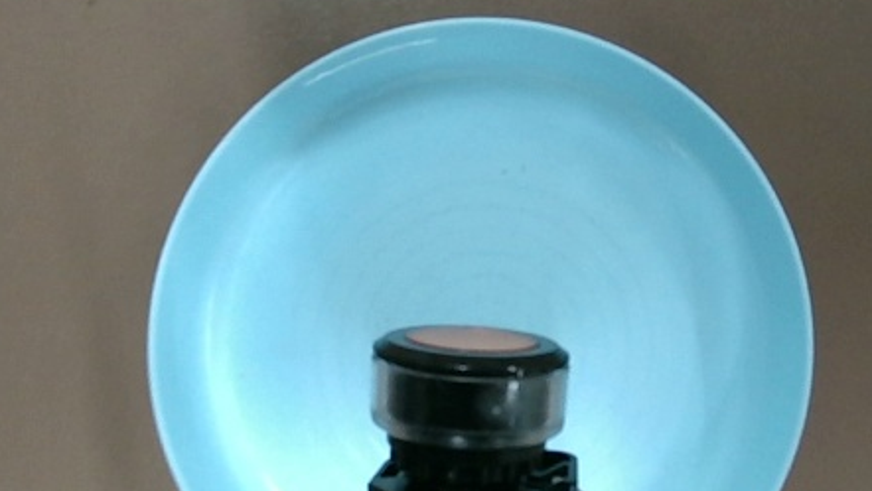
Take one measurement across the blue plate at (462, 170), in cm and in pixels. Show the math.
Real size ~ 18.4 cm
Edge pixels: (153, 308), (812, 329)
Size in the image = sqrt((812 - 153)**2 + (329 - 308)**2) = 659 px
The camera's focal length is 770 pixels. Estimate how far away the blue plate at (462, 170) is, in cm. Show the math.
Distance from the camera = focal length * real size / size in the image = 770 * 18.4 / 659 = 21.5 cm
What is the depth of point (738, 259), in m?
0.224
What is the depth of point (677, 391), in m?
0.232
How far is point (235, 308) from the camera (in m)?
0.219
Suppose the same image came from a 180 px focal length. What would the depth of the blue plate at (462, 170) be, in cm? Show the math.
Distance from the camera = focal length * real size / size in the image = 180 * 18.4 / 659 = 5.0 cm
